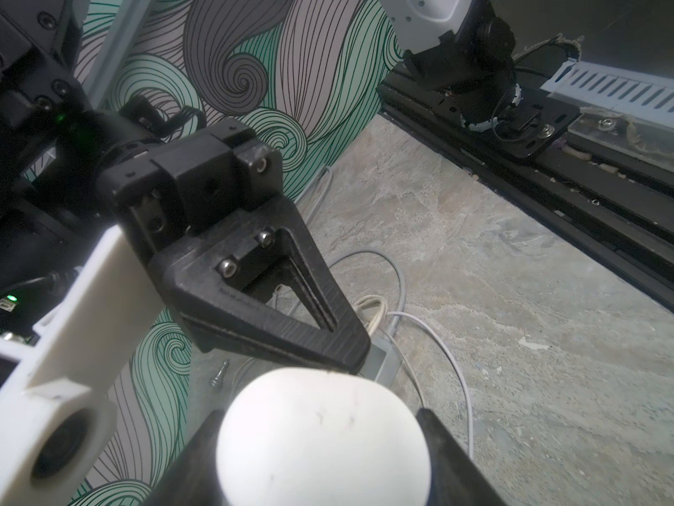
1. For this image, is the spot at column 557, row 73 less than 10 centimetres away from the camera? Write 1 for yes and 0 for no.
0
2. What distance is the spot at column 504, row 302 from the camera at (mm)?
About 301 millimetres.
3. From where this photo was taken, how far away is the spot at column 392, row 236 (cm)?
About 43.2 centimetres.
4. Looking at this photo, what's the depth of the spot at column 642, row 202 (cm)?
About 26.4 centimetres.
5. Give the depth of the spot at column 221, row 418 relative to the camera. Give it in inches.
About 3.3 inches.
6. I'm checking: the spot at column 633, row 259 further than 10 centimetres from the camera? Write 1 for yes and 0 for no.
1
